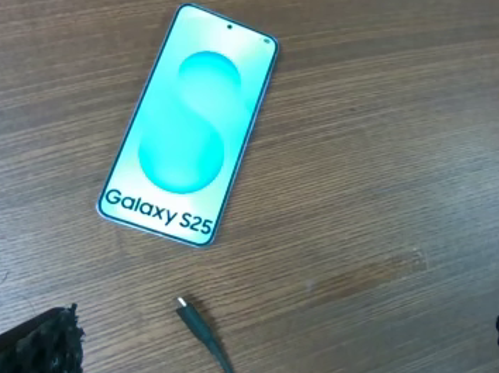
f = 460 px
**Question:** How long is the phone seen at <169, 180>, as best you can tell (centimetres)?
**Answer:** 14.5 centimetres.

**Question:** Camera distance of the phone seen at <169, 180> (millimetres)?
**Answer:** 273 millimetres.

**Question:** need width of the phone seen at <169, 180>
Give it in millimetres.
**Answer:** 69 millimetres.

